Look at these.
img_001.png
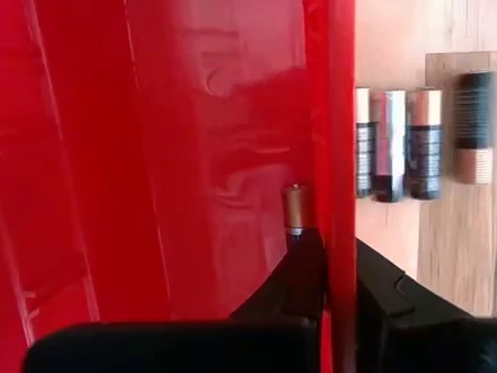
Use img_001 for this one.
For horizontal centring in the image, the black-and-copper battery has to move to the left.
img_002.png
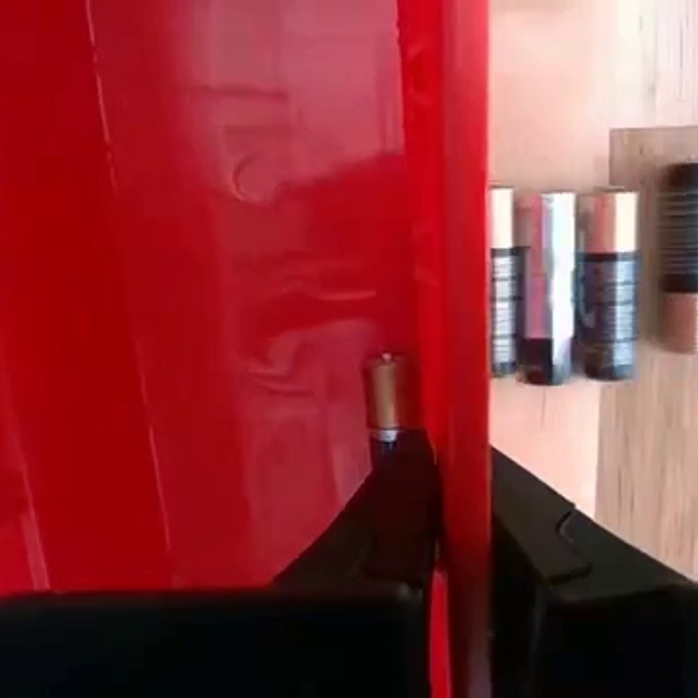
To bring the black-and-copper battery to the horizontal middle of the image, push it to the left.
